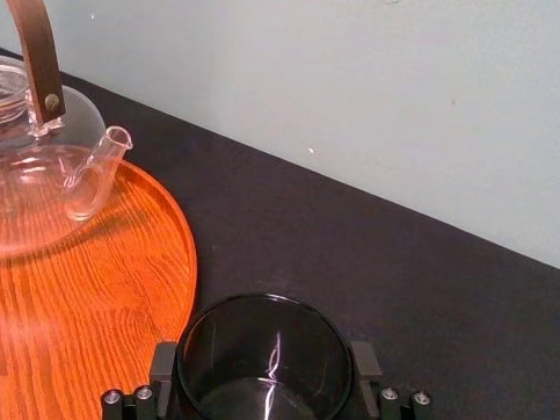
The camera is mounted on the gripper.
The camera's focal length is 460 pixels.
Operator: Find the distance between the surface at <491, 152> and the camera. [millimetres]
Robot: 328 mm
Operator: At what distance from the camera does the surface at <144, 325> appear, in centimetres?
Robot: 24.2 cm
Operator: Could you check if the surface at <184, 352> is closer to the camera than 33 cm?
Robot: yep
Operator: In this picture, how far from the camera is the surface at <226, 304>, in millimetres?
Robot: 186 mm
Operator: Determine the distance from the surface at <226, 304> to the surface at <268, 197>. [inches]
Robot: 7.2 in
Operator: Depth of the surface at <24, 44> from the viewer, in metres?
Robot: 0.221 m
